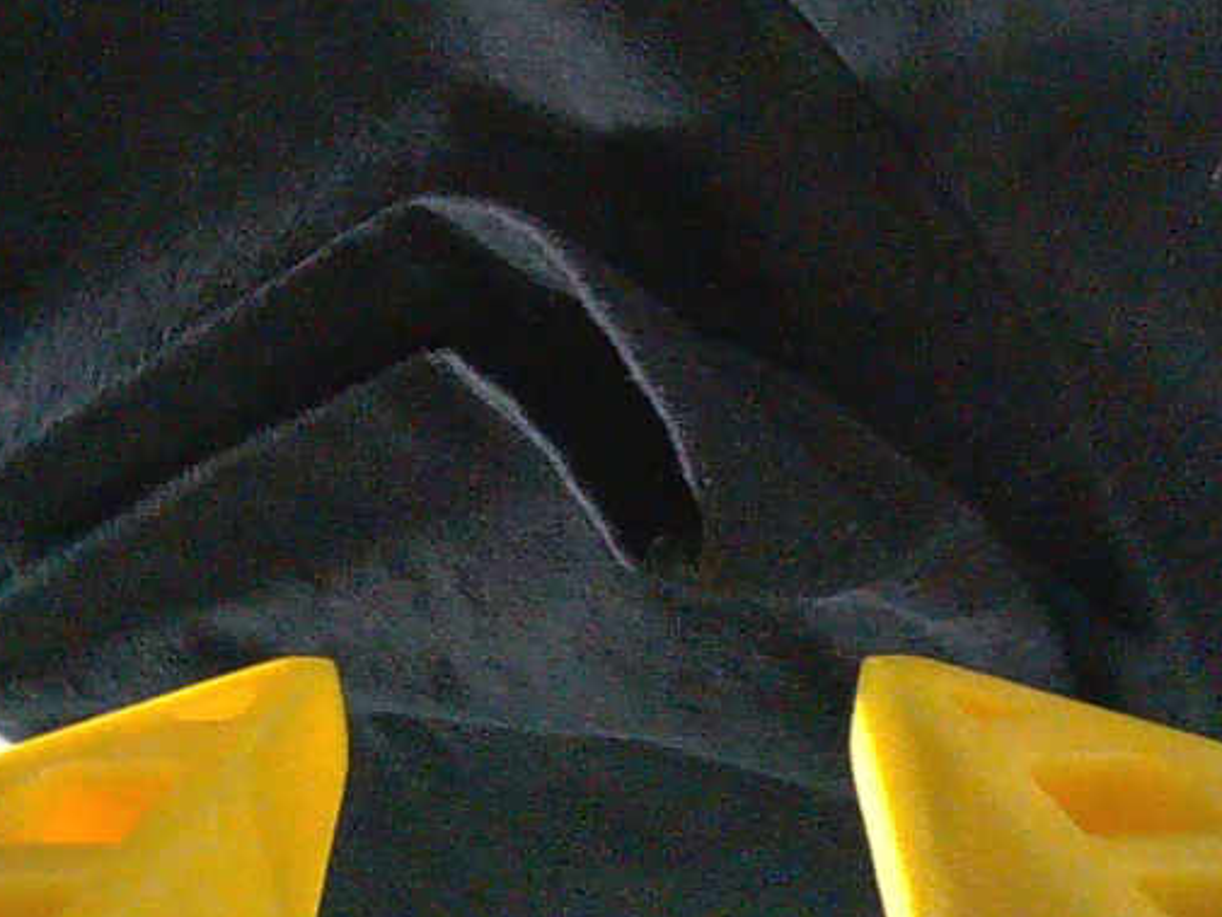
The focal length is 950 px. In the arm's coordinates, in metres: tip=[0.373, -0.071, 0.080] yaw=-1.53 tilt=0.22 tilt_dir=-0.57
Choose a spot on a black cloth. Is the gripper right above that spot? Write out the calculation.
Black cloth: pixel (269, 356)
Where the gripper would land: (557, 513)
Error right in the picture ≈ -0.038 m
Error up in the picture ≈ 0.024 m
Picture right, in the arm's axes = (cos(yaw), sin(yaw)) = (cos(-1.53), sin(-1.53)) = (0.041, -0.999)
Picture up, in the arm's axes = (-sin(yaw), cos(yaw)) = (0.999, 0.041)
Move = error right · picture right + error up · picture up = -0.038 · (0.041, -0.999) + 0.024 · (0.999, 0.041) = (0.022, 0.039) m
Goal = tip + move = (0.373, -0.071) + (0.022, 0.039) = (0.395, -0.032) m
Distance to move = √(0.022² + 0.039²) = 0.045 m
Lined up (within 0.02 m)? 0.045 ≥ 0.02, so no
